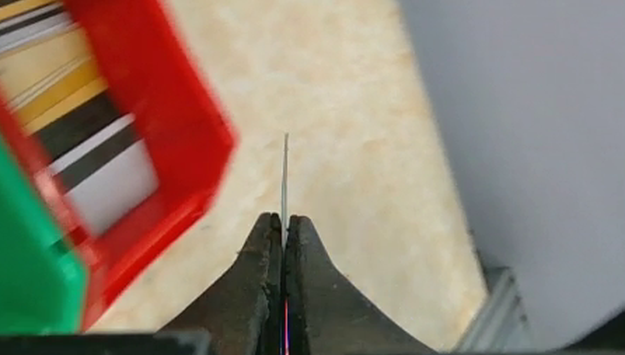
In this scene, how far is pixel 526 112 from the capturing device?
0.74 meters

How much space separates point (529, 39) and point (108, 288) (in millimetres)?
580

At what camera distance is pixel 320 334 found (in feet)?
0.26

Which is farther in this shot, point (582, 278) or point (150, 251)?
point (582, 278)

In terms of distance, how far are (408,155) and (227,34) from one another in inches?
10.97

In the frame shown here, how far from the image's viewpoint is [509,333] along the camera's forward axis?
80.6 centimetres

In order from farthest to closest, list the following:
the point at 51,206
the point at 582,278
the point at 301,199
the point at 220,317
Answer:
1. the point at 582,278
2. the point at 301,199
3. the point at 51,206
4. the point at 220,317

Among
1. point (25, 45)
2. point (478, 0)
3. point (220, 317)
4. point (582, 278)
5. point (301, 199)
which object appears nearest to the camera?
point (220, 317)

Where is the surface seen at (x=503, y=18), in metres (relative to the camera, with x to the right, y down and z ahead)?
(0.224, -0.187, 0.713)

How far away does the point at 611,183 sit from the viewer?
726 mm

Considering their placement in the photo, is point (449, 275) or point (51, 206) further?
point (449, 275)

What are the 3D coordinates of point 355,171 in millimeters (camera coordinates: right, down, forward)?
(40, -6, 580)

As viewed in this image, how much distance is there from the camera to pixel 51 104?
324mm

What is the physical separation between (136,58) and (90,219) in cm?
9.4

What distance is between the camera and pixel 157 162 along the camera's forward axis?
37.2 cm

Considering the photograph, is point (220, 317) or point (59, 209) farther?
point (59, 209)

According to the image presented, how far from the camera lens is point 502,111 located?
75.8 centimetres

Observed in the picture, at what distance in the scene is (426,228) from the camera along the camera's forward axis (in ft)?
2.22

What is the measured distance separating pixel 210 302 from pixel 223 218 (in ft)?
1.15

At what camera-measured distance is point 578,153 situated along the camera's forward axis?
2.403ft

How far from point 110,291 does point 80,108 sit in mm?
106

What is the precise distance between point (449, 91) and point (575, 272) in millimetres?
284

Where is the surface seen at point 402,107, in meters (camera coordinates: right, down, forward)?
(0.099, -0.078, 0.673)
